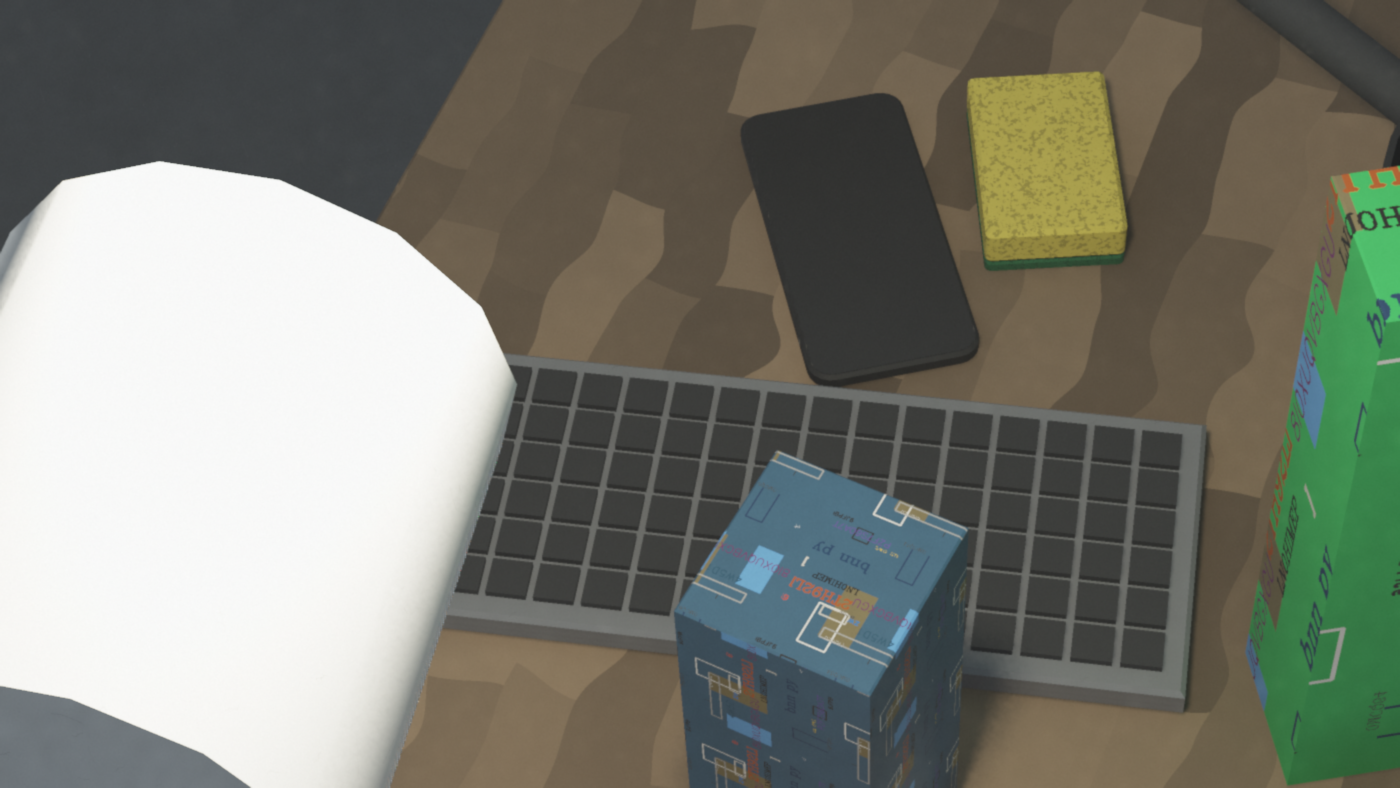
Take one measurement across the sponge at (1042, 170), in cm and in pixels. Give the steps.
True size ≈ 6.1 cm
Endpoints: (974, 179), (1116, 162)
Size in the image = √((1116 - 974)² + (179 - 162)²) = 143 px
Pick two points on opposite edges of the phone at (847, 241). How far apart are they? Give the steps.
True size ≈ 7.4 cm
Endpoints: (776, 262), (939, 215)
Size in the image = √((939 - 776)² + (262 - 215)²) = 170 px
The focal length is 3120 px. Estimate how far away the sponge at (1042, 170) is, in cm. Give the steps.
Distance from the camera = focal length × true size / size in the image = 3120 × 6.1 / 143 = 133.1 cm
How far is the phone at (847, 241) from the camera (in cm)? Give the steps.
Distance from the camera = focal length × true size / size in the image = 3120 × 7.4 / 170 = 135.8 cm
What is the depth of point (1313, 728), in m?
1.137
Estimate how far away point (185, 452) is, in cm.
48.4
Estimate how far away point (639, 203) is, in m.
1.357
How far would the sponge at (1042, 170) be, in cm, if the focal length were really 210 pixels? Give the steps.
Distance from the camera = focal length × true size / size in the image = 210 × 6.1 / 143 = 9.0 cm
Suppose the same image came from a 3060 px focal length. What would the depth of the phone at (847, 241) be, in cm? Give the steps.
Distance from the camera = focal length × true size / size in the image = 3060 × 7.4 / 170 = 133.2 cm
